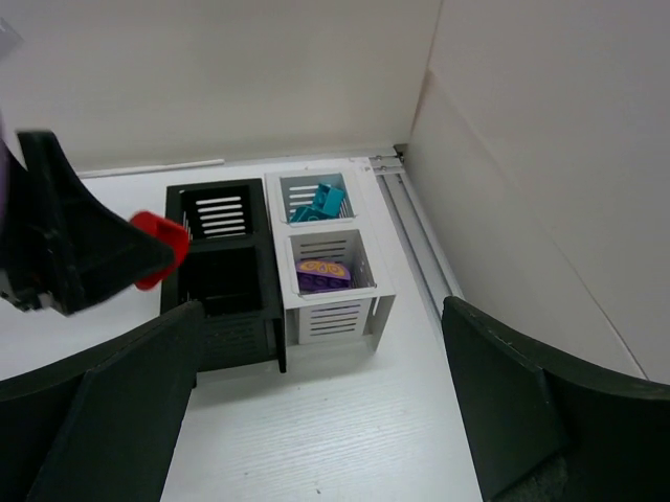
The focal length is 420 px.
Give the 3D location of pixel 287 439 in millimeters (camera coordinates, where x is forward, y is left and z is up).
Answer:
(428, 52, -194)

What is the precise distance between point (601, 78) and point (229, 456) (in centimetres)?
49.1

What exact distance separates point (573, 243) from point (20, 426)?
0.440m

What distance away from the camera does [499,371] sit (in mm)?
96

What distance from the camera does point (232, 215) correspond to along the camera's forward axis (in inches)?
19.90

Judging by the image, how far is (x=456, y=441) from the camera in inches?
17.28

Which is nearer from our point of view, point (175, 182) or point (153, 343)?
point (153, 343)

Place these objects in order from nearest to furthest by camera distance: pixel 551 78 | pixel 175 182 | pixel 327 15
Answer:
pixel 551 78 < pixel 327 15 < pixel 175 182

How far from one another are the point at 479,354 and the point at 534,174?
0.393 meters

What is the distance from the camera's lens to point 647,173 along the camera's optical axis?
1.038ft

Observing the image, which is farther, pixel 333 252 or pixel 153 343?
pixel 333 252

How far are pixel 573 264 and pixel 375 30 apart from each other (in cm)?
42.4

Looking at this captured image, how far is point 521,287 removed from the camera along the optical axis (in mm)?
484

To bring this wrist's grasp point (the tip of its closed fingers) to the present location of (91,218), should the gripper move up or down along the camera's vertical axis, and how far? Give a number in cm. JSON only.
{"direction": "up", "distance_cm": 4.0}

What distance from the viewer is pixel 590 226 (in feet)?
1.237

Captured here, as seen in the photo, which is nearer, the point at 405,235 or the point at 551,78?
the point at 551,78

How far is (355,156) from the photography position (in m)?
0.740

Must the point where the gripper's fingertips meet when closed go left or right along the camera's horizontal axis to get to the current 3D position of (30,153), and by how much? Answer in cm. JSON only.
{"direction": "left", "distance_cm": 14.1}

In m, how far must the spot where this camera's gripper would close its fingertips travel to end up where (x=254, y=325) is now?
0.253

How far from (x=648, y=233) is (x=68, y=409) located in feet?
1.267

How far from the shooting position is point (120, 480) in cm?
9.1

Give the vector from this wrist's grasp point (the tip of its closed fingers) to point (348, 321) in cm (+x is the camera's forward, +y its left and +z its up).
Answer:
(29.1, -1.7, -5.3)

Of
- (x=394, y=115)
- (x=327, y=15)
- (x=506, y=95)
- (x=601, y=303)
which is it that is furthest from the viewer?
(x=394, y=115)

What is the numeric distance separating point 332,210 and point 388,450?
0.269 meters

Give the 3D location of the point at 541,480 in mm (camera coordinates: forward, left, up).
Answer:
(78, -39, -43)

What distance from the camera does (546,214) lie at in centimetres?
43.2

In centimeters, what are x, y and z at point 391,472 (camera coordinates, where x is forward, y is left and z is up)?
(41.6, -5.5, -22.1)
